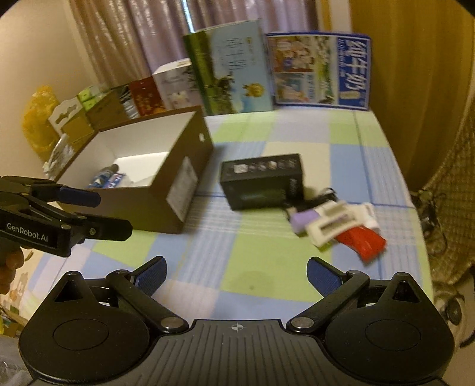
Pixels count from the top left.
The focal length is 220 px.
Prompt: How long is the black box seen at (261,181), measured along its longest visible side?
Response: Approx. 12.2 centimetres.

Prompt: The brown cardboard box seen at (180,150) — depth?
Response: Approx. 36.9 centimetres.

